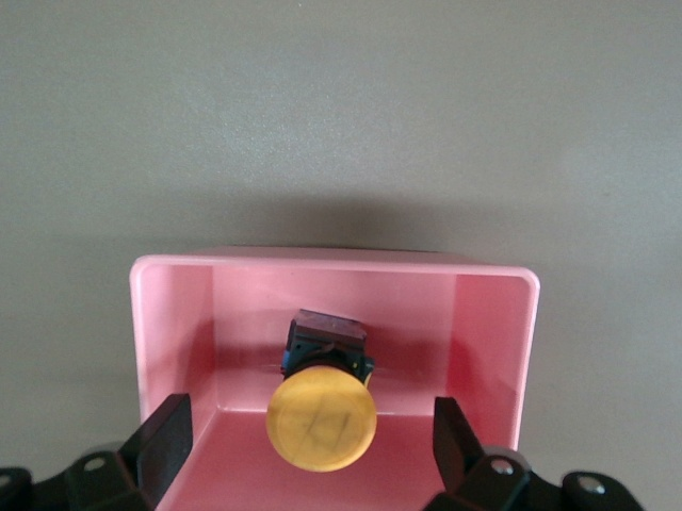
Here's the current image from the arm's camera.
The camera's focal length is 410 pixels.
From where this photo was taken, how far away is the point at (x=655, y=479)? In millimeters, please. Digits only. 244
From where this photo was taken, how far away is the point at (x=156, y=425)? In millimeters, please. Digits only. 125
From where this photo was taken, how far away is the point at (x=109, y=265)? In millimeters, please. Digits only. 211
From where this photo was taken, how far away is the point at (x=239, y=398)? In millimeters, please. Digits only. 225
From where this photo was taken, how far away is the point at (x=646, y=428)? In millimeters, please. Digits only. 238
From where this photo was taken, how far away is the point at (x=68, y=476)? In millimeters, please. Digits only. 101
